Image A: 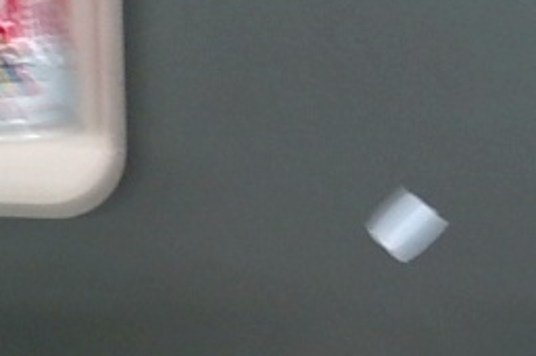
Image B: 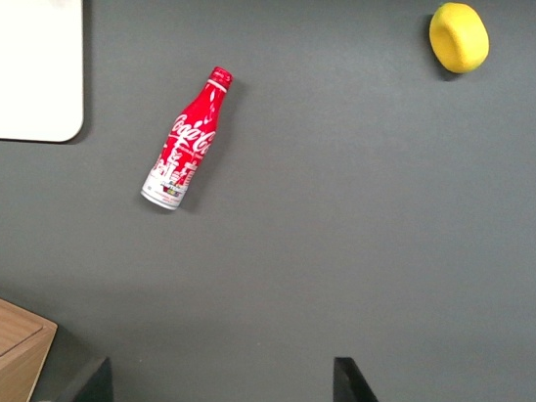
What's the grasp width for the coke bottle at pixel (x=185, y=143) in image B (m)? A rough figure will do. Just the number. 0.05
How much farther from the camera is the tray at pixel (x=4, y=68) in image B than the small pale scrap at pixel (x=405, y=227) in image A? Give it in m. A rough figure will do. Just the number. 0.11
